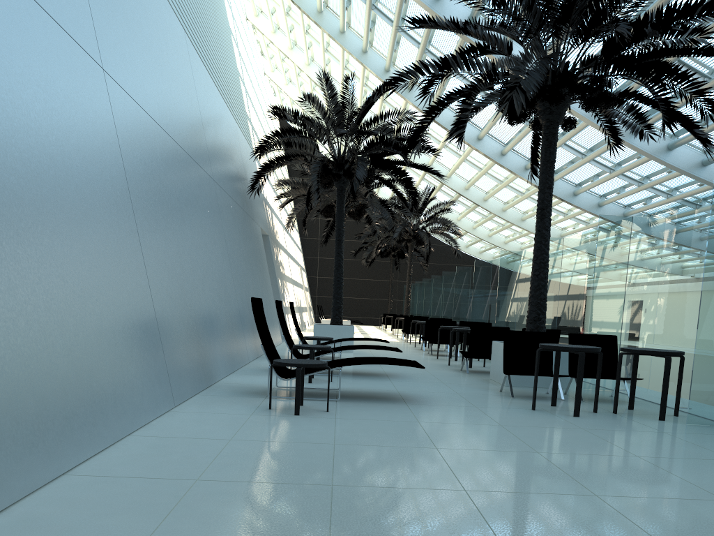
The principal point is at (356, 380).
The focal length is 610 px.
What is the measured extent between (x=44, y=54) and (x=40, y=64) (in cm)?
15

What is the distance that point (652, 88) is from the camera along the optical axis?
323 inches

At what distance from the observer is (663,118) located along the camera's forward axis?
8.11 m

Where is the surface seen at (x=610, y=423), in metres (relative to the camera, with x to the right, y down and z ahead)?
(2.70, 0.45, 6.47)

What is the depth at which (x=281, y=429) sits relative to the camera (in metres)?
5.32

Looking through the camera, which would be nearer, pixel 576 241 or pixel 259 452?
pixel 259 452

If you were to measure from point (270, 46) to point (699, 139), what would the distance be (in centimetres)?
2536

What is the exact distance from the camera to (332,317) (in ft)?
50.5

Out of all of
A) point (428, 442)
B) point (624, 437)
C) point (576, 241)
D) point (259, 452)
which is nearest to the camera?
point (259, 452)

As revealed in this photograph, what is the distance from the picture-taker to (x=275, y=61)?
102ft

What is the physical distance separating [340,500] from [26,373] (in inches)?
75.8

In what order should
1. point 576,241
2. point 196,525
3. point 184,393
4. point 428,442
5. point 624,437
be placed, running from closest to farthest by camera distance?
point 196,525
point 428,442
point 624,437
point 184,393
point 576,241

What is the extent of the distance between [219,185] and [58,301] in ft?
25.8

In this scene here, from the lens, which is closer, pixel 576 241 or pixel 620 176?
pixel 576 241

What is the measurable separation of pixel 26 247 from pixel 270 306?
40.4 ft

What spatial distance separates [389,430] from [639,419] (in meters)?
3.17

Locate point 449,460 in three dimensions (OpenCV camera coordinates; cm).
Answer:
(68, 59, 448)

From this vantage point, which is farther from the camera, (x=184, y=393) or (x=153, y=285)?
(x=184, y=393)

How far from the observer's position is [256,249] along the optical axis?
50.0 feet

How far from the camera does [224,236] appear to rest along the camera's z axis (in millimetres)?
10794

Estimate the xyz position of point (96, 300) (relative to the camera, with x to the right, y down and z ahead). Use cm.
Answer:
(-198, -61, 463)

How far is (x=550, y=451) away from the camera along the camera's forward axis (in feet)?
16.3

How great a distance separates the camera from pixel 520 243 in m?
33.2
